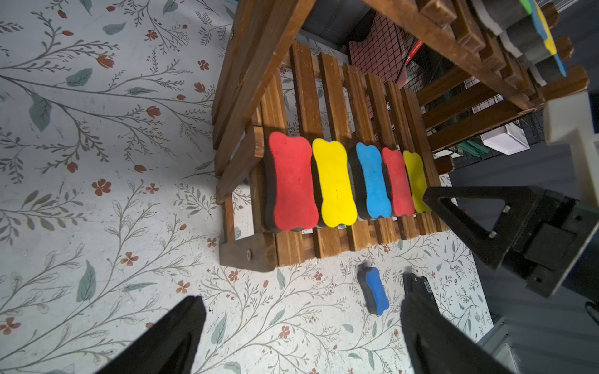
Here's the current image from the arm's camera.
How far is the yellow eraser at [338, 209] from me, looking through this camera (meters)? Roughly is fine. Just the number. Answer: 0.17
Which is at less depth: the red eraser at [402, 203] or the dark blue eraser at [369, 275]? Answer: red eraser
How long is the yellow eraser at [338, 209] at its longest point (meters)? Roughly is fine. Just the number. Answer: 0.07
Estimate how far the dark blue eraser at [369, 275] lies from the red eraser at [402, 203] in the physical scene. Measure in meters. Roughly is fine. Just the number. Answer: 0.19
